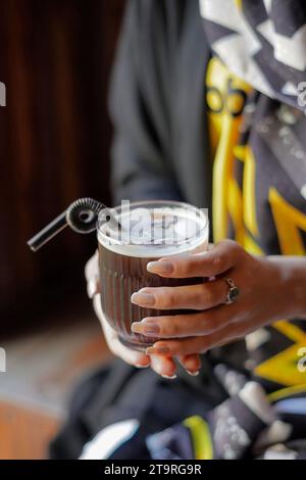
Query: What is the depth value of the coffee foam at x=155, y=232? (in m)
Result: Looks like 0.822 m.
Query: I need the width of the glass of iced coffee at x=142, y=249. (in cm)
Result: Roughly 8.0 cm.
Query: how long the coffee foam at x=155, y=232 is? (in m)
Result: Estimated 0.078 m.
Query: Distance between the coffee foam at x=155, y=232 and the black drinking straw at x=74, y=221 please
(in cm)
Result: Best guess: 6.0 cm.
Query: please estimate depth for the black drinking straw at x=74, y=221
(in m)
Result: Around 0.832 m.
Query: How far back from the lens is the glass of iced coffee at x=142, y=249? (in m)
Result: Estimated at 0.791 m.
